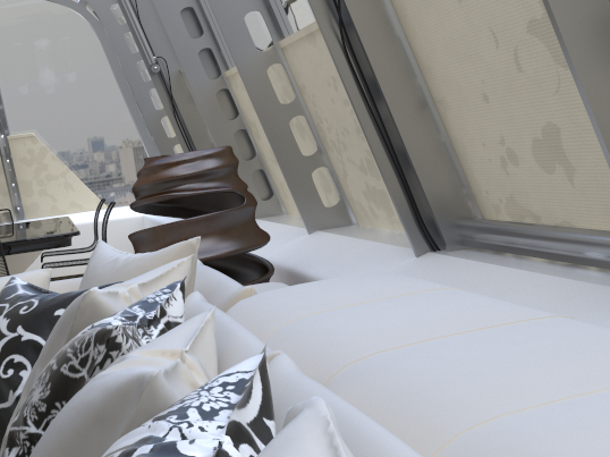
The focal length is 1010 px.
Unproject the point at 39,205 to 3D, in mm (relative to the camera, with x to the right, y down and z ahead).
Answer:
(-3127, -265, 11639)

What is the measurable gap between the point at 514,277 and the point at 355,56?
3.58 ft

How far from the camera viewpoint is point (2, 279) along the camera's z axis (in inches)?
122

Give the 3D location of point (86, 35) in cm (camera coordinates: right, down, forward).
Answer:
(-244, -215, 1102)

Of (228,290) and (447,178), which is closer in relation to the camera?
(228,290)

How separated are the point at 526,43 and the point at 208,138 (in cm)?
545

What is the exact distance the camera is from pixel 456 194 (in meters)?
3.77

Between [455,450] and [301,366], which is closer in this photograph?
[455,450]

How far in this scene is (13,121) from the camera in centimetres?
1133

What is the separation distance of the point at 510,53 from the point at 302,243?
7.65 ft

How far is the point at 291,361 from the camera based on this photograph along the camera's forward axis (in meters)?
1.63

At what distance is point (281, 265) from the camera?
4.90 meters

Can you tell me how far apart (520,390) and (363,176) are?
3549 mm

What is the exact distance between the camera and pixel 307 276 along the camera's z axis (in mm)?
4436

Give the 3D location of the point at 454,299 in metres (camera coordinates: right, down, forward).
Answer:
(0.30, 0.14, 2.04)

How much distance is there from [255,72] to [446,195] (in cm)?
177

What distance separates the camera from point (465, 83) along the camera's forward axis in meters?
3.37

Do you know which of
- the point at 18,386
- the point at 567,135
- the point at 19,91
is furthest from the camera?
the point at 19,91

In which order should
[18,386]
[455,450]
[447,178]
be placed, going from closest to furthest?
1. [455,450]
2. [18,386]
3. [447,178]

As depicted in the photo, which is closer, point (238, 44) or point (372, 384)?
point (372, 384)

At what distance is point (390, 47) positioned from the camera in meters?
3.67

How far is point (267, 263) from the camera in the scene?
463 centimetres

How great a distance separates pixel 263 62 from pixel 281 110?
26cm
